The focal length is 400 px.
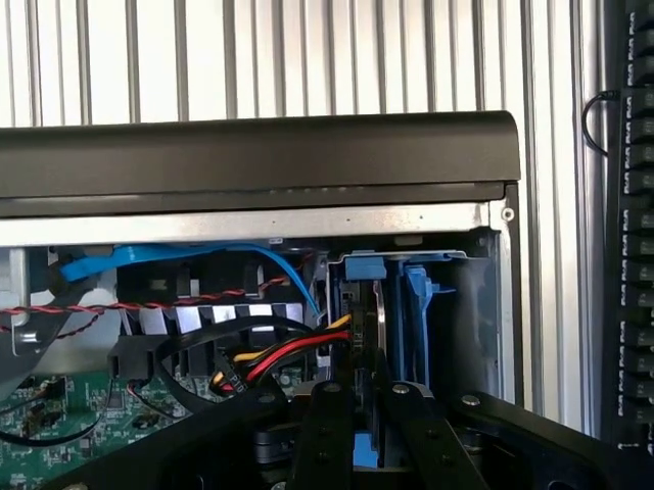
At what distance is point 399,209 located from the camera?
0.502 ft

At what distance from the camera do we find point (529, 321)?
33.0 centimetres

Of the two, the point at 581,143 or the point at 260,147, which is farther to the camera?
the point at 581,143

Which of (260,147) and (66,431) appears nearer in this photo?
(260,147)

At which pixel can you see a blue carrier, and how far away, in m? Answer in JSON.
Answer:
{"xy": [419, 317], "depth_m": 0.193}

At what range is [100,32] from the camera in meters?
0.325

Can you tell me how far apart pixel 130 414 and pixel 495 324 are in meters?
0.277

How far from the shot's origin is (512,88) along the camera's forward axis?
1.065 ft

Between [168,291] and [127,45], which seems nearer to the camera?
[168,291]

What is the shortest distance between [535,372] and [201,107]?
1.150 ft

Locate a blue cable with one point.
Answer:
(177,252)

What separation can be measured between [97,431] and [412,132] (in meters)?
0.318

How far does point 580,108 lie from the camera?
1.057 feet

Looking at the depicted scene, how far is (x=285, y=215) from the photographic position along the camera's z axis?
0.503ft

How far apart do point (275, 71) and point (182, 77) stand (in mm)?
76

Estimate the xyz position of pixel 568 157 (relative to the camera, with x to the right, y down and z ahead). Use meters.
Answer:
(0.197, -0.075, 0.325)

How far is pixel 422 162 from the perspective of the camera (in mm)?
152

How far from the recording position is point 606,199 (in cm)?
31.5

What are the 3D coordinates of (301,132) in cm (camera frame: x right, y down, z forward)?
(-0.9, -4.5, 15.3)

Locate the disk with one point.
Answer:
(368, 449)
